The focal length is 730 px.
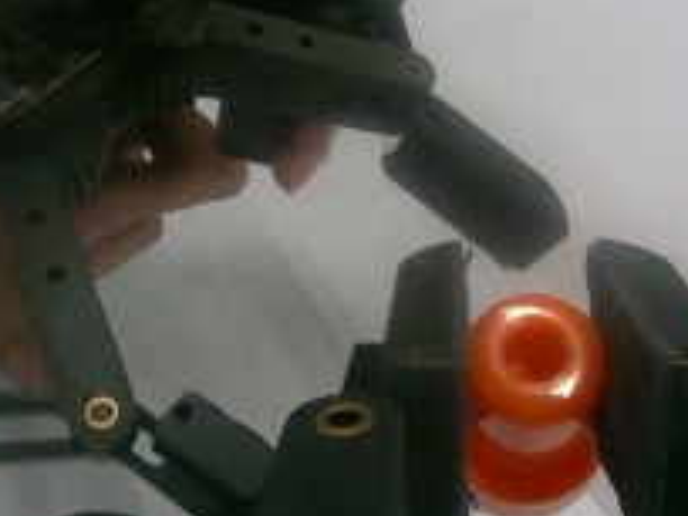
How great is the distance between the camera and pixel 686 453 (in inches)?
2.76

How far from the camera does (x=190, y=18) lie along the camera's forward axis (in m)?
0.136

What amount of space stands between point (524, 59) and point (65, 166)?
10.39 inches

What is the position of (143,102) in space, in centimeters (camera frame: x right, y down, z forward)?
(-3.6, -2.9, 14.4)

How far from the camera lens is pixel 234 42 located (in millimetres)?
137

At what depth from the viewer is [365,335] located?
9.81 inches

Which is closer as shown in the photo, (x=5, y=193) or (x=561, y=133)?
(x=5, y=193)

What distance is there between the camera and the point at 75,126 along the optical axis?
13.2 centimetres

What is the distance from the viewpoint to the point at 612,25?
0.350 meters

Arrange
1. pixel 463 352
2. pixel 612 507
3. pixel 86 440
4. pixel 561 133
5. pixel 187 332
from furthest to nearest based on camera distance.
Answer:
pixel 561 133 > pixel 187 332 > pixel 612 507 > pixel 86 440 > pixel 463 352

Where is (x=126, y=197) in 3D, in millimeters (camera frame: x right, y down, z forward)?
(-52, -15, 190)

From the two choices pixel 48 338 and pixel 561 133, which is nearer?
pixel 48 338

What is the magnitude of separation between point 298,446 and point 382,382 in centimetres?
1.3

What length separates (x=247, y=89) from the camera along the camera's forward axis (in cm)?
14.6

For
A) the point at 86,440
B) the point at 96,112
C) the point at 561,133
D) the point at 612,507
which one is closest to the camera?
the point at 86,440

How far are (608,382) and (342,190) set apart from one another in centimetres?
22.8

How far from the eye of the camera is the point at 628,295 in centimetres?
8.4

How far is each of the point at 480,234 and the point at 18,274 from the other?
87 mm

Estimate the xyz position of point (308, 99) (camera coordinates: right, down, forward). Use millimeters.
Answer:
(-6, -31, 147)

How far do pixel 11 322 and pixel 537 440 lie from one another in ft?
0.297

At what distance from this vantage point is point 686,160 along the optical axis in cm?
26.9

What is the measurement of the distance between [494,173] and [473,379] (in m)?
0.071
